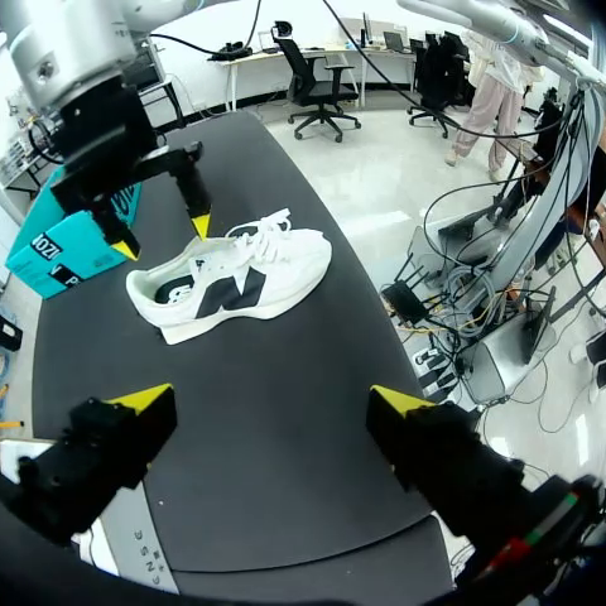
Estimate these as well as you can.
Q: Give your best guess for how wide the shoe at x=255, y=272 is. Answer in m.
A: 0.111m.
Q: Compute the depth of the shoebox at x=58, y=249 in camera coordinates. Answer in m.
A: 0.398m.
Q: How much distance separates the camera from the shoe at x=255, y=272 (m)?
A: 0.343m.
